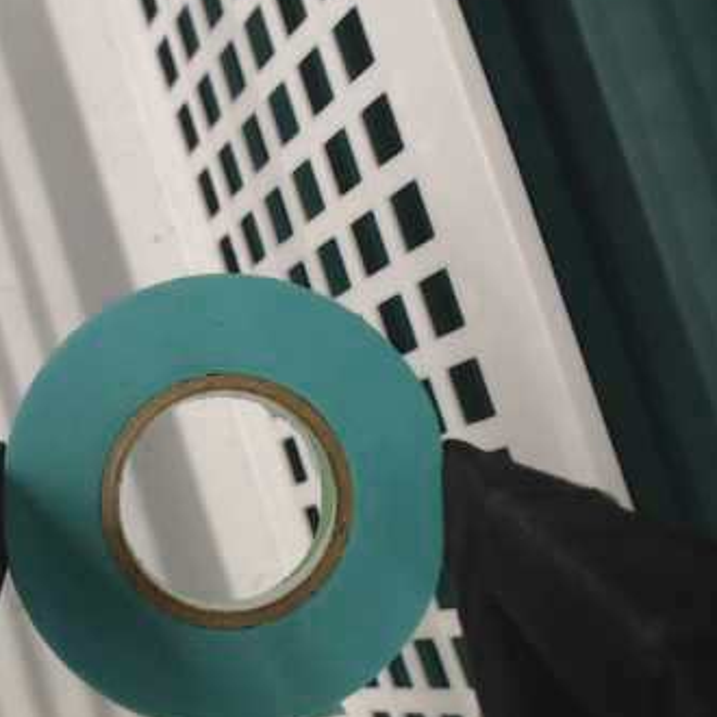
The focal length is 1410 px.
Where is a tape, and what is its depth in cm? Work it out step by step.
Position in the image: (272, 661)
Endpoints: (7, 502), (439, 502)
Apparent span = 439 - 7 = 432 px
Physical span ≈ 4.6 cm
Distance = focal length · physical span / apparent span = 1410 · 4.6 / 432 = 15.0 cm
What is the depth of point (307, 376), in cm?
15.8
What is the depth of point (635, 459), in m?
0.349
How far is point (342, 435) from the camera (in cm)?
15.7
